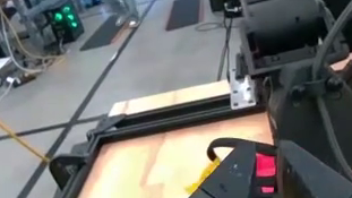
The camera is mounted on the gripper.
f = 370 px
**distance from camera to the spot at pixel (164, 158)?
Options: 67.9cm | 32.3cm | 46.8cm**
67.9cm

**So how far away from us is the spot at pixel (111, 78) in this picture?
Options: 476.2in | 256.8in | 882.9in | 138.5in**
138.5in

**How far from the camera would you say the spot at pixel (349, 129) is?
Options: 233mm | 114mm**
233mm

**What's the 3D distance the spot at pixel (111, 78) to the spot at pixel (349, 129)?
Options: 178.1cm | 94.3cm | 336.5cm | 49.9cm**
336.5cm

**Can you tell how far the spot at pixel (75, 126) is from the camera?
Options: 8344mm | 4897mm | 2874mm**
2874mm

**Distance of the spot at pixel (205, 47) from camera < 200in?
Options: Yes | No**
Yes

